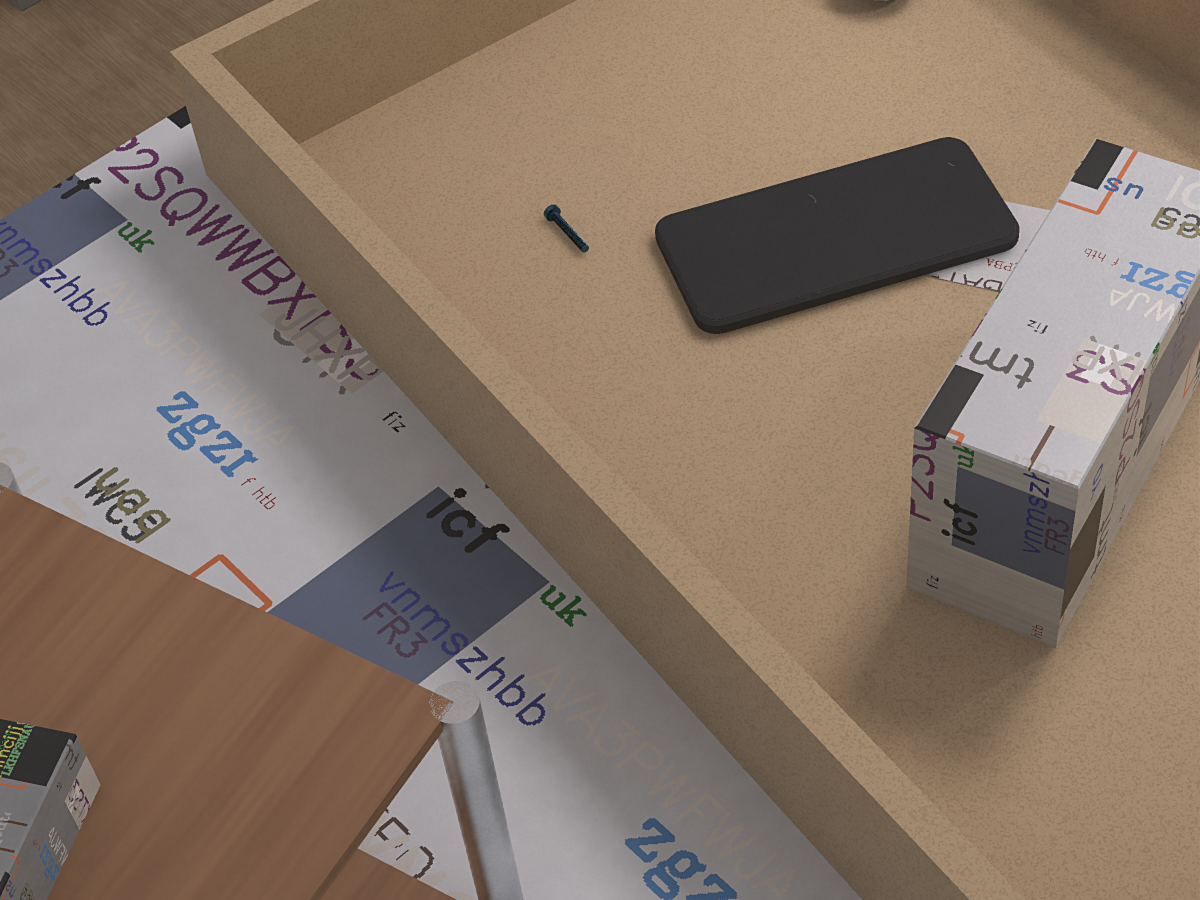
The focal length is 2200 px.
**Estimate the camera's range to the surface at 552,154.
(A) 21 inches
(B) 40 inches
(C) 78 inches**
(B) 40 inches

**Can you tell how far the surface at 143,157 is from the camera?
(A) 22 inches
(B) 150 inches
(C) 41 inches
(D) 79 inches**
(C) 41 inches

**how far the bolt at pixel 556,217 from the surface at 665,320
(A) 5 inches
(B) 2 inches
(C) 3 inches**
(C) 3 inches

